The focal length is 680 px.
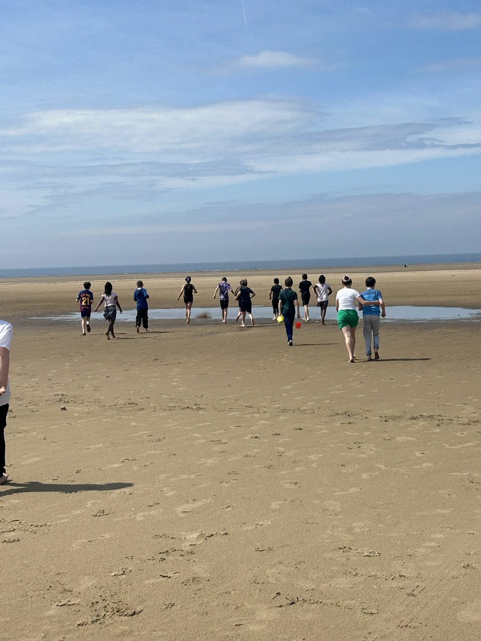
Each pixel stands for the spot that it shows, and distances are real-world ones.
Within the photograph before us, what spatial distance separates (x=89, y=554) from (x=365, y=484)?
271 cm

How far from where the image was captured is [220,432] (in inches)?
344

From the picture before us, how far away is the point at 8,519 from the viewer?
5.81 metres

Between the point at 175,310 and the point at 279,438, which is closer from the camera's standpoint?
the point at 279,438

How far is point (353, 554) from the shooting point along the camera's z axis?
484 cm

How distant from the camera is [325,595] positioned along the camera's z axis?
14.0 feet

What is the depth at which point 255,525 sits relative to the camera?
5477 millimetres

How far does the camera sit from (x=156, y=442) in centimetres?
836

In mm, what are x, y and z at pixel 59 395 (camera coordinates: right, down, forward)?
(-3161, 1299, 11852)

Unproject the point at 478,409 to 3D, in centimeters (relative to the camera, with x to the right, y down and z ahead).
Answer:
(340, 128, 972)

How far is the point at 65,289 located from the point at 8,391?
2179 inches

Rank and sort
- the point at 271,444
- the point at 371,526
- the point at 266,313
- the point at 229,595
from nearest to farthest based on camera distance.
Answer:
the point at 229,595, the point at 371,526, the point at 271,444, the point at 266,313

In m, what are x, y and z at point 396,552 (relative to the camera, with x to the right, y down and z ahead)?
(1.12, 1.66, 4.88)

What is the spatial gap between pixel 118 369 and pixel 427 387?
6.67 meters

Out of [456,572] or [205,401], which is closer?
[456,572]

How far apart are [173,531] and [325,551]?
124cm

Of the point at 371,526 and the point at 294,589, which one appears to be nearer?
the point at 294,589

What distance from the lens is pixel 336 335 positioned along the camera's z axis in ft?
65.6

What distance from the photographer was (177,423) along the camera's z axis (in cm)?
933

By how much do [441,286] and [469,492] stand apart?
4301 cm

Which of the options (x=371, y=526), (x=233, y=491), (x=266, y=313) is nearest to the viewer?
(x=371, y=526)

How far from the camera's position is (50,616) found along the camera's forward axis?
13.5 ft

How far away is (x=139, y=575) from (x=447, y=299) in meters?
32.8
